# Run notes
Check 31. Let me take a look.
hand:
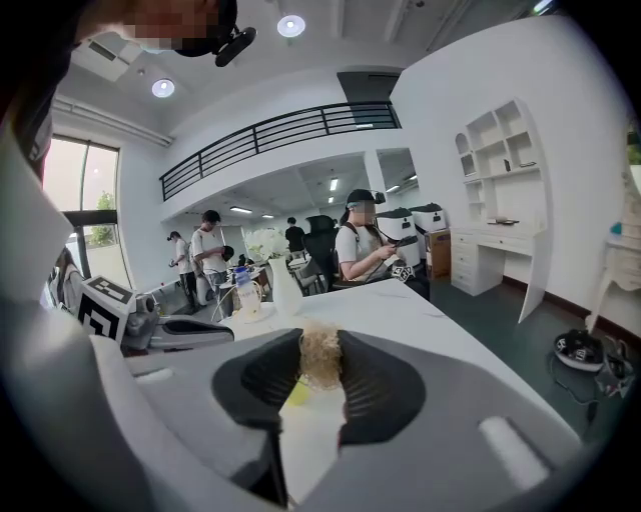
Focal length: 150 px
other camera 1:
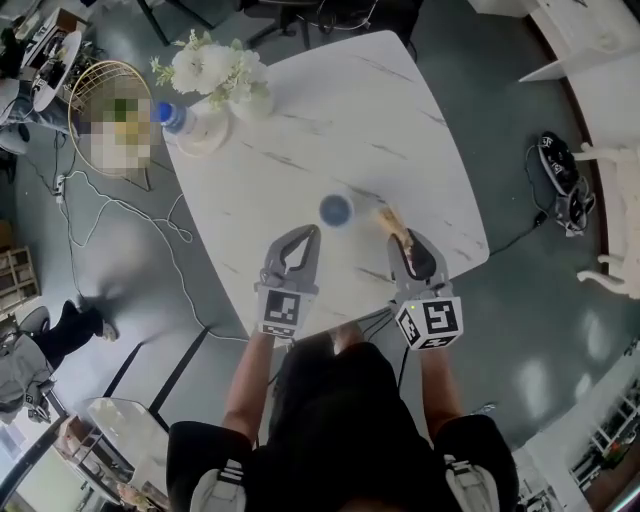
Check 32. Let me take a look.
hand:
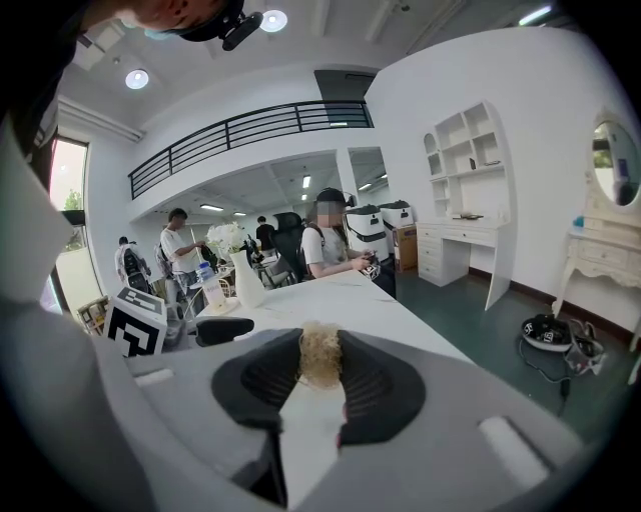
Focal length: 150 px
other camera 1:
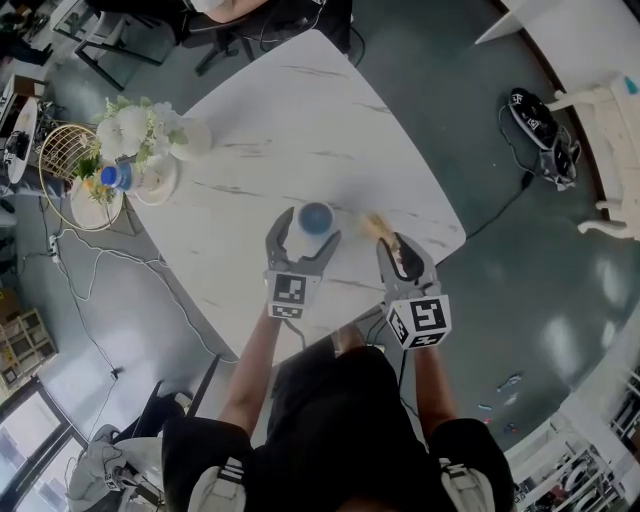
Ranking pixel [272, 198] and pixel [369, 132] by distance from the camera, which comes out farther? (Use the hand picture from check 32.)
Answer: Pixel [272, 198] is further away.
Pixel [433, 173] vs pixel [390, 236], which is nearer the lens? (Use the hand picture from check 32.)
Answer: I'd say pixel [433, 173].
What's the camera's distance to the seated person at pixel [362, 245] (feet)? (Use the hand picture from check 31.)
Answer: I'd estimate 3.3 ft.
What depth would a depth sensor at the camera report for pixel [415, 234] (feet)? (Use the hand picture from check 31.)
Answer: I'd say 6.5 ft.
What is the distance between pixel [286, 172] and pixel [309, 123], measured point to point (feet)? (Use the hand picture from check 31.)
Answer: Roughly 4.0 ft.
